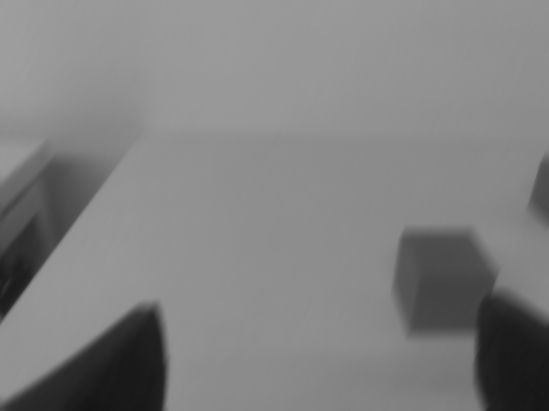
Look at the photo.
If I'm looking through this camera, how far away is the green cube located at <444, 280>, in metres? 0.326
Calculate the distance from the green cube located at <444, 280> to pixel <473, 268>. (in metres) 0.023
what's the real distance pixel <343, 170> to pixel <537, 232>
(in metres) 0.214
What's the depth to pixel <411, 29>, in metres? 0.577
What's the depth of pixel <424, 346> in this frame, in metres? 0.344
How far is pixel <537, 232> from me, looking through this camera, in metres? 0.463
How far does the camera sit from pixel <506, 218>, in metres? 0.487
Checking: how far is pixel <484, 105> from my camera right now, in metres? 0.611
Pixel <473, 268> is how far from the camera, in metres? 0.330
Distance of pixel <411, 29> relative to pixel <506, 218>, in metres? 0.241
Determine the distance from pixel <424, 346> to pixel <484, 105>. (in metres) 0.376
